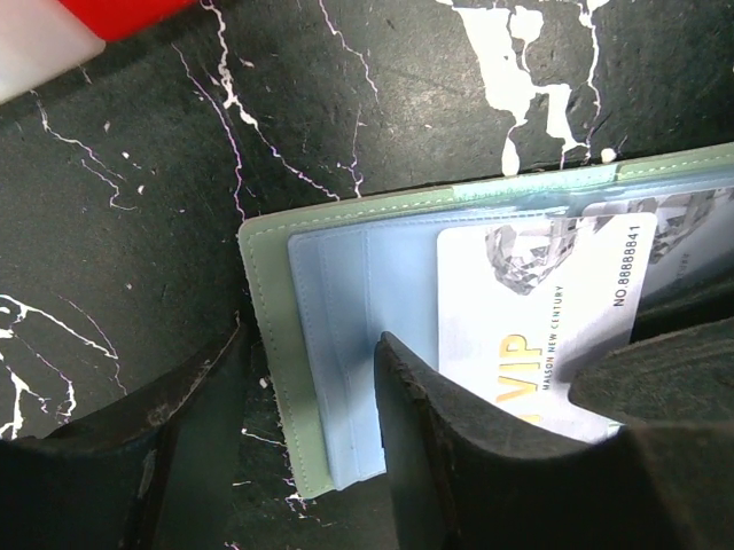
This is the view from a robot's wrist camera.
**At what distance from the camera does the spot at <91, 63> appear?
A: 158 mm
B: 105 mm**
B: 105 mm

**Order the spot at <240, 524> and the spot at <679, 360> by distance to the camera: which is closest?
A: the spot at <240, 524>
B: the spot at <679, 360>**
B: the spot at <679, 360>

**Need to know if the spot at <543, 435> is further from the camera than the spot at <600, 49>.
A: No
B: Yes**
A: No

